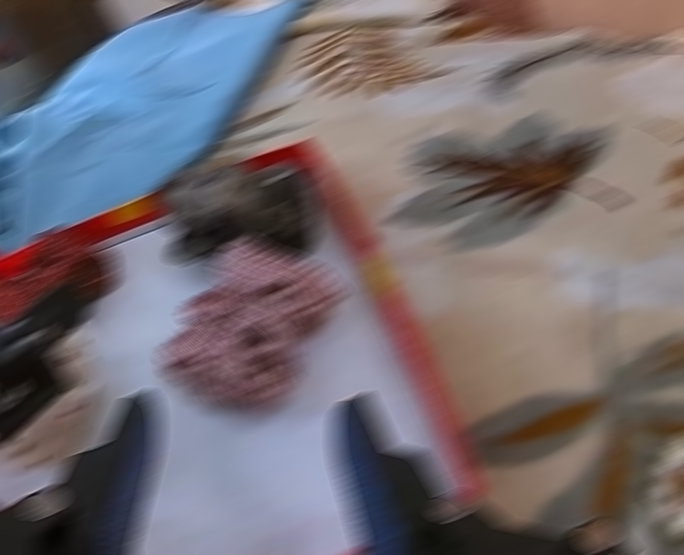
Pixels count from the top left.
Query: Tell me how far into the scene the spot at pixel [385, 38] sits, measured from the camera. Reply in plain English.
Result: In camera coordinates, the spot at pixel [385, 38] has a depth of 19 in.
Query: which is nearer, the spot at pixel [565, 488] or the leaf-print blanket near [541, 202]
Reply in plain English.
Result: Measured from the camera, the closer of the spot at pixel [565, 488] and the leaf-print blanket near [541, 202] is the spot at pixel [565, 488].
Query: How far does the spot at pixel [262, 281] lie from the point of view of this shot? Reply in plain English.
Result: The picture puts the spot at pixel [262, 281] at a depth of 10 in.
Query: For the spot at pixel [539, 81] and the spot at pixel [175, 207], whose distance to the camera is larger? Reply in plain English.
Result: Between the spot at pixel [539, 81] and the spot at pixel [175, 207], the object deeper in the scene is the spot at pixel [539, 81].
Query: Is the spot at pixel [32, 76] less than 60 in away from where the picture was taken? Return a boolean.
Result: true
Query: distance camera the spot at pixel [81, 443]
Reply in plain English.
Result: In camera coordinates, the spot at pixel [81, 443] has a depth of 9 in.
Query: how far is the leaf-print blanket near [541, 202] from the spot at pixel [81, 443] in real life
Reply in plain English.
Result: Measured point to point, the spot at pixel [81, 443] and the leaf-print blanket near [541, 202] are 12 in apart.
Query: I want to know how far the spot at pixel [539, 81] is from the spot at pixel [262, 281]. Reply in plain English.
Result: The 3D distance between the spot at pixel [539, 81] and the spot at pixel [262, 281] comes to 12 in.
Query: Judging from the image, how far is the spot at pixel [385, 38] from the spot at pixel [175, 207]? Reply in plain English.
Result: Measured in 3D, the distance from the spot at pixel [385, 38] to the spot at pixel [175, 207] is 13 in.
